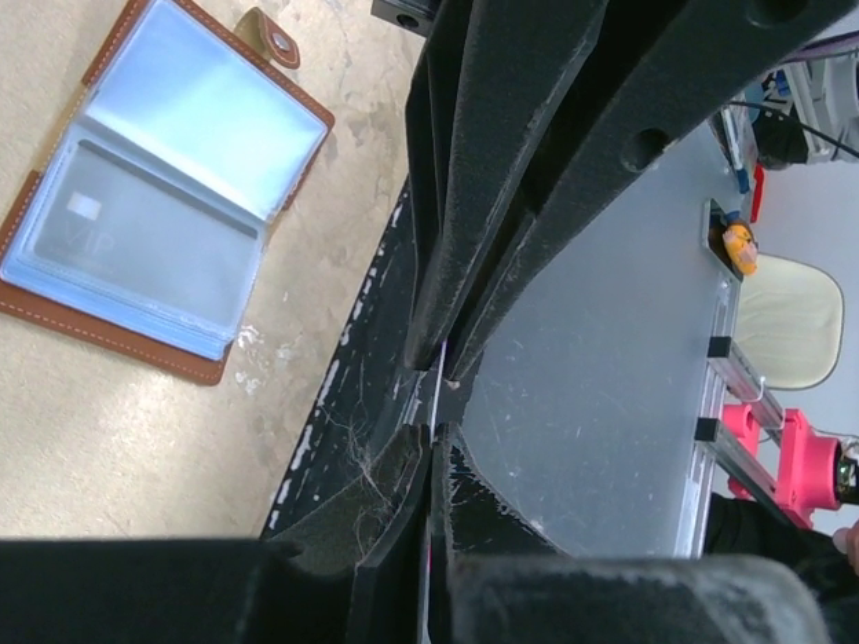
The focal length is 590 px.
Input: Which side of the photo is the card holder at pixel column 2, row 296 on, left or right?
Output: left
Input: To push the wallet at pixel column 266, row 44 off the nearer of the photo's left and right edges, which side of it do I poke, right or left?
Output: right
